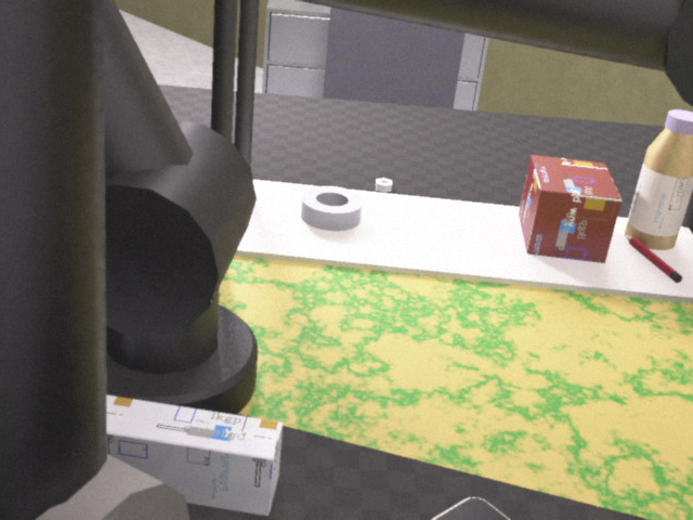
Taking depth into account, what's the distance between the box near x=569, y=209 and the pencil near x=654, y=259? Reply in plain English.
About 0.100 m, straight-line.

Estimate depth: the pencil near x=654, y=259. Reply in plain English.
It's 0.852 m away.

How far away from the viewer does the box near x=569, y=209 sit? Reply in plain English.
The camera is 0.825 m from the box near x=569, y=209.

Tell me: the point at x=126, y=272 or the bottle near x=666, y=182, which is nearer the camera? Reply in plain English.
The nearer one is the point at x=126, y=272.

The point at x=156, y=170 vs the point at x=369, y=61, which is nearer the lens? Reply in plain English.
I'd say the point at x=156, y=170.

How far back is the point at x=423, y=132 relative to the point at x=444, y=228, as seen by the camera? Reply in plain English.
by 0.244 m

Are the camera and the point at x=78, y=213 separated by more than 0.5 m? Answer yes or no.
No.

Is the point at x=112, y=43 less than 0.2 m out from the lens? Answer yes or no.
No.

